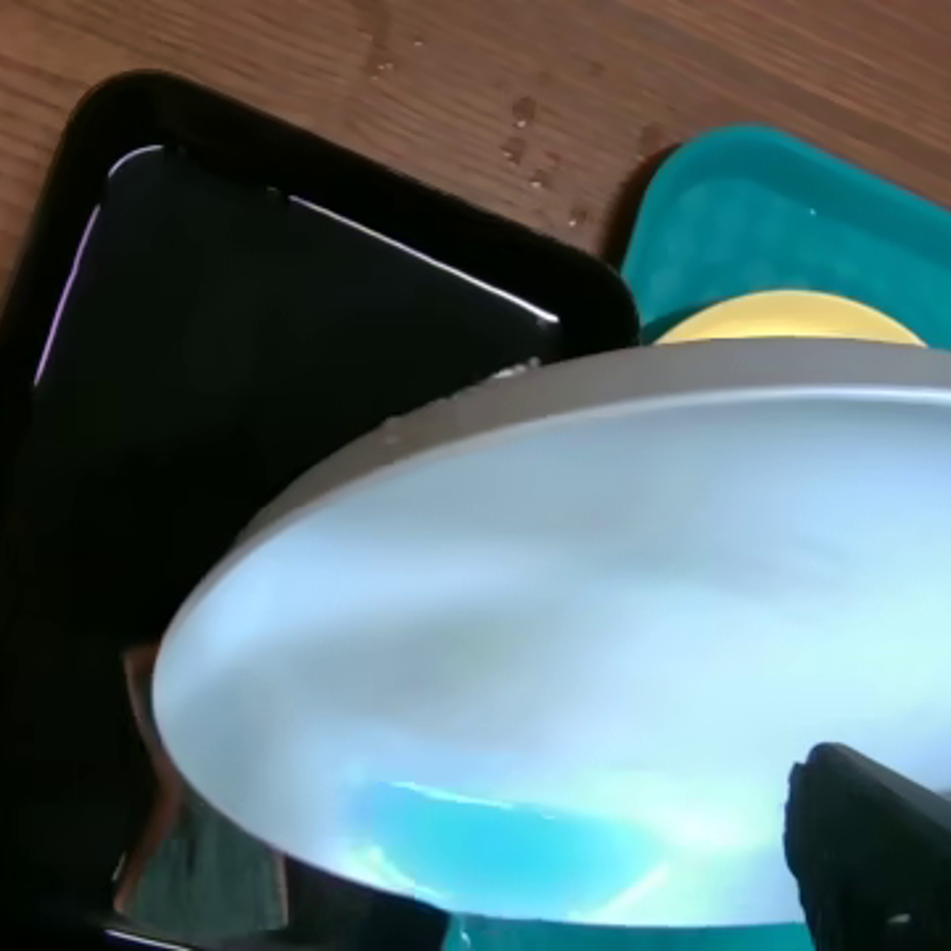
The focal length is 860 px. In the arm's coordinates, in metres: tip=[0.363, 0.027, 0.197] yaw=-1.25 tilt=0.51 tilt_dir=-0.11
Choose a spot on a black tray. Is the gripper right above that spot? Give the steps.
Black tray: pixel (188, 344)
Where the gripper would land: (240, 578)
Gap right in the image ≈ -0.017 m
Gap up in the image ≈ 0.078 m
Image right, in the arm's axes = (cos(yaw), sin(yaw)) = (cos(-1.25), sin(-1.25)) = (0.315, -0.949)
Image up, in the arm's axes = (-sin(yaw), cos(yaw)) = (0.949, 0.315)
Move = gap right * image right + gap up * image up = -0.017 * (0.315, -0.949) + 0.078 * (0.949, 0.315) = (0.069, 0.041) m
Goal = tip + move = (0.363, 0.027) + (0.069, 0.041) = (0.432, 0.068) m
Length of the move = sqrt(0.069^2 + 0.041^2) = 0.080 m
Lined up (within 0.02 m)? 0.080 >= 0.02, so no
